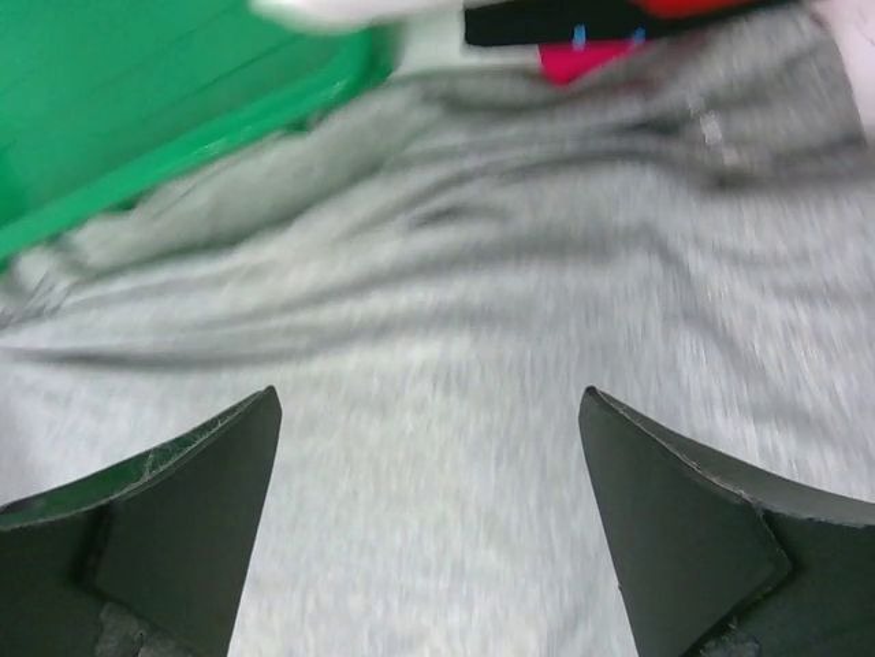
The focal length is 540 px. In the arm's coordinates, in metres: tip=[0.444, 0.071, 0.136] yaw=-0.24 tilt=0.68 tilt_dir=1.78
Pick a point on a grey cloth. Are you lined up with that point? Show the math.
Grey cloth: at (479, 247)
Where the gripper would land if lowered straight down: (513, 310)
Error right in the picture: about -0.018 m
Error up in the picture: about 0.031 m
Picture right, in the arm's axes = (cos(yaw), sin(yaw)) = (cos(-0.24), sin(-0.24)) = (0.971, -0.238)
Picture up, in the arm's axes = (-sin(yaw), cos(yaw)) = (0.238, 0.971)
Move = error right * picture right + error up * picture up = -0.018 * (0.971, -0.238) + 0.031 * (0.238, 0.971) = (-0.010, 0.034) m
Target = tip + move = (0.444, 0.071) + (-0.010, 0.034) = (0.434, 0.105) m
Length of the move = sqrt((-0.010)^2 + 0.034^2) = 0.035 m
Lined up (within 0.02 m)? 0.035 >= 0.02, so no
